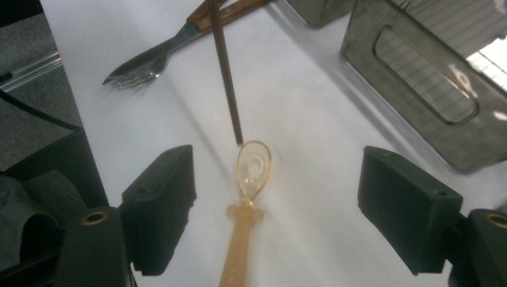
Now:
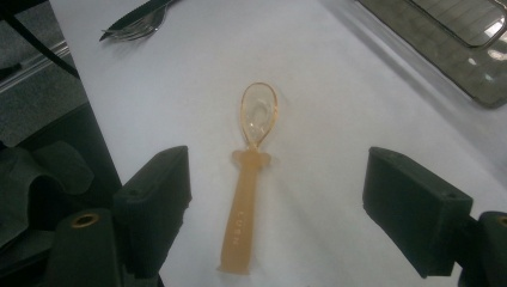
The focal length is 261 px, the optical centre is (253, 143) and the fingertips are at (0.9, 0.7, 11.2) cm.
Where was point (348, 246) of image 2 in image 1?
out of view
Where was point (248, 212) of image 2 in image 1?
[241, 268]
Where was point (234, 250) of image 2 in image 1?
out of view
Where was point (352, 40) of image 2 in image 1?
[341, 98]
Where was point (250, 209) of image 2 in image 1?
[243, 265]
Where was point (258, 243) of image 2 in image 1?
out of view
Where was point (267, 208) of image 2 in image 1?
[258, 263]
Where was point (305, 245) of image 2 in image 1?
out of view
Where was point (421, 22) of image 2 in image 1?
[402, 90]
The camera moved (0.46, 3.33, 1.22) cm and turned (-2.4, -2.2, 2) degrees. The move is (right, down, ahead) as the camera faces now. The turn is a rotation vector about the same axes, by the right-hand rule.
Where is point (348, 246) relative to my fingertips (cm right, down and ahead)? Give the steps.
Same point in image 1: out of view, so can't triangulate
Depth ≈ 16.4 cm
Right of the camera = (x - centre x) · depth / focal length = (348 - 253) · 16.4 / 261 = 6.0 cm
Down from the camera = (y - centre y) · depth / focal length = (246 - 143) · 16.4 / 261 = 6.5 cm
From the fingertips = (right, down, depth) - fingertips = (6.0, 6.5, 16.4) - (0.9, 0.7, 11.2) = (5.1, 5.8, 5.2) cm
Between the fingers? no
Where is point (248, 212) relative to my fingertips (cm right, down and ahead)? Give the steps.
Same point in image 1: (241, 268)
Lens distortion: small
Without the rotation = (241, 268) rotated by (2.4, 2.2, -2) degrees = (255, 255)
Disparity in y = 255 - 212 = 43 px
Pixels from centre = 255 - 143 = 112 px
Depth = (focal length · move down - pixels from centre · move ahead) / disparity = (261 · 3.33 - 112 · 1.22) / 43 = (869.13 - 136.64) / 43 = 732.49 / 43 = 17.0 cm
Right of the camera = (x - centre x) · depth / focal length = (248 - 253) · 17.0 / 261 = -0.3 cm
Down from the camera = (y - centre y) · depth / focal length = (212 - 143) · 17.0 / 261 = 4.5 cm
From the fingertips = (right, down, depth) - fingertips = (-0.3, 4.5, 17.0) - (0.9, 0.7, 11.2) = (-1.2, 3.8, 5.8) cm
Between the fingers? no
